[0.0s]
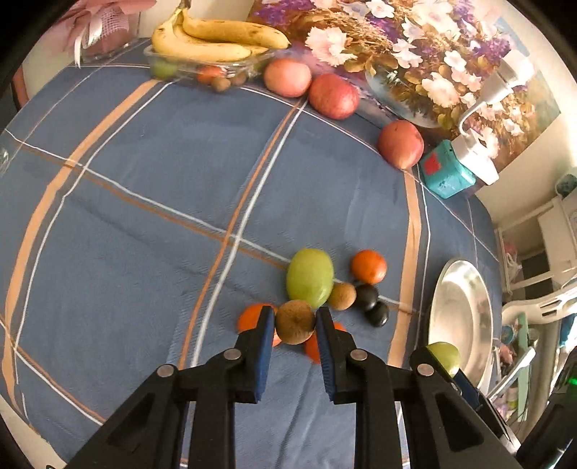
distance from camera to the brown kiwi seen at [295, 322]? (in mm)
119
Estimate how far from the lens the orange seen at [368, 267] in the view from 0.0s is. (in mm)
203
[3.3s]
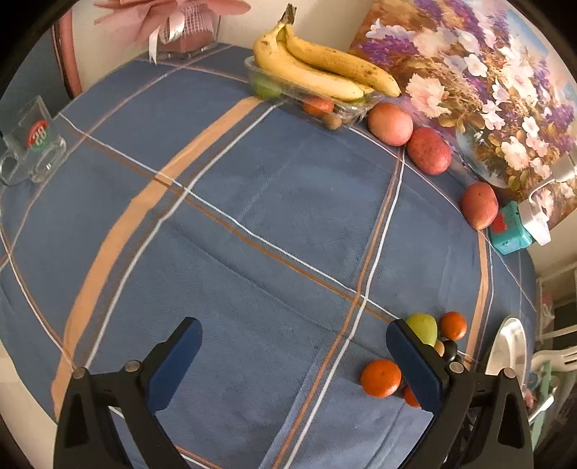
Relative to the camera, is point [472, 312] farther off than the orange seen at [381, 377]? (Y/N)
Y.
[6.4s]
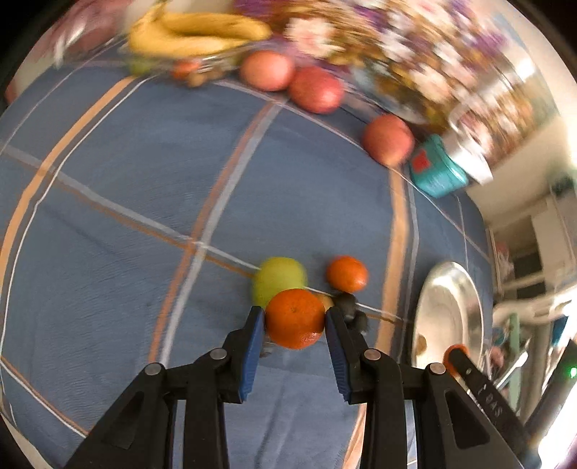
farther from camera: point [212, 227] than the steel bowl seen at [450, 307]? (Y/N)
N.
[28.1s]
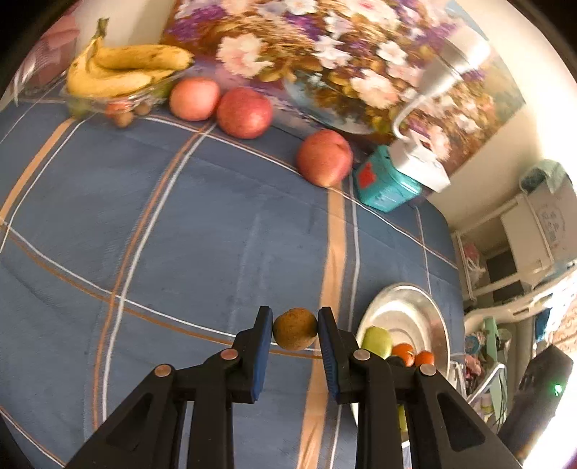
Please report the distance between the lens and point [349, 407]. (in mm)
204
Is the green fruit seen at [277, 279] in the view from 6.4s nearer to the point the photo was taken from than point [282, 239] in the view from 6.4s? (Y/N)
Y.
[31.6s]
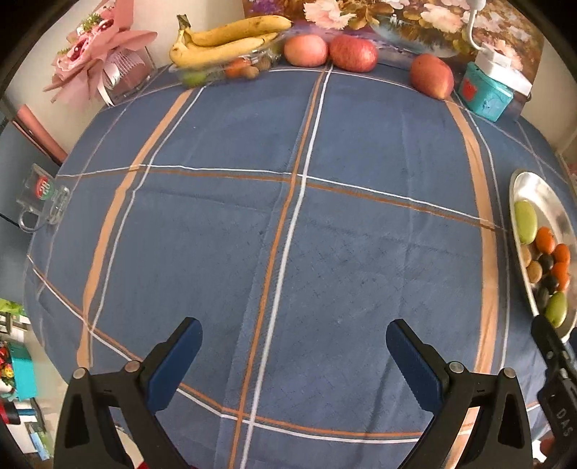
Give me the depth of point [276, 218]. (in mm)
188
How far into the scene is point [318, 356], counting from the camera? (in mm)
152
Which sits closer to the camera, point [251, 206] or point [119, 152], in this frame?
point [251, 206]
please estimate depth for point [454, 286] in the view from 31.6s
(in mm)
156
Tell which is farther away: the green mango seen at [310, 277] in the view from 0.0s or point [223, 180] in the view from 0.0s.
point [223, 180] in the view from 0.0s
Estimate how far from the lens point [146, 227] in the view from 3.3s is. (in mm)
173
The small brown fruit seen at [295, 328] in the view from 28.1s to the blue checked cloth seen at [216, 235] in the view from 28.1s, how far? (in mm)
137
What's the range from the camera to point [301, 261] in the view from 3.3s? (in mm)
199
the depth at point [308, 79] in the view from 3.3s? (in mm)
213
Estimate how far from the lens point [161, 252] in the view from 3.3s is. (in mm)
170
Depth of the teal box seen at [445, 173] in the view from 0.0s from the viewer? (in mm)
296
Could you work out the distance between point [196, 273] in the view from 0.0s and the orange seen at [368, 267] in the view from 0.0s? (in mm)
155
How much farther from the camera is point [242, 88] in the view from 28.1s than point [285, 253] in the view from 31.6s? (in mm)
55
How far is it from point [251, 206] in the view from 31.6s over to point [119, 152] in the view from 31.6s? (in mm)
281
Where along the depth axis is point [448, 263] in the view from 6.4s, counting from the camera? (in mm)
253
